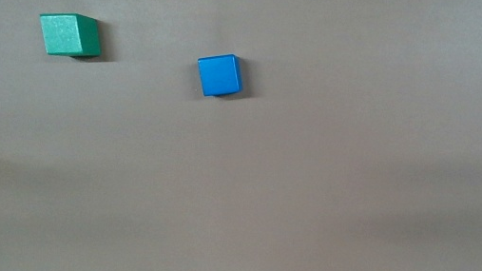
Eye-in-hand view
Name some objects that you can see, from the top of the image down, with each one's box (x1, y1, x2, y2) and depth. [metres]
green cube: [40, 13, 101, 56]; 0.476 m
blue cube: [198, 54, 242, 96]; 0.493 m

